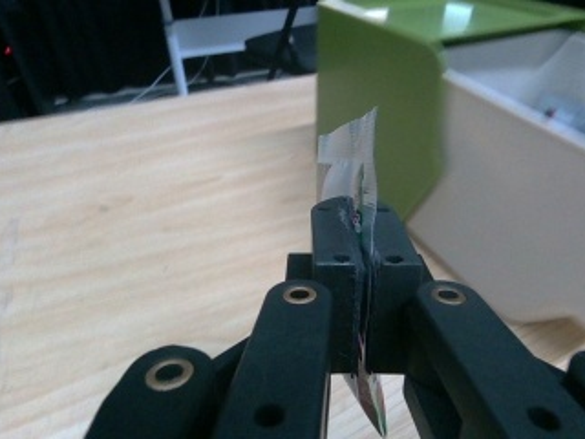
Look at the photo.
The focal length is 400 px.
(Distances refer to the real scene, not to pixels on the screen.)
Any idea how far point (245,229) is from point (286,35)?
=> 91.4 centimetres
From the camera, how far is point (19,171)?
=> 35.6 centimetres
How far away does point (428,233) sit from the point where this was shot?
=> 25.0 centimetres
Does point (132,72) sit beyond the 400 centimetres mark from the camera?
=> no
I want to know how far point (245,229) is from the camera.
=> 28.6 centimetres
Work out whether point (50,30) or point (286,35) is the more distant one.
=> point (50,30)
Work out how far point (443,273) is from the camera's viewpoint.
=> 24.4 centimetres
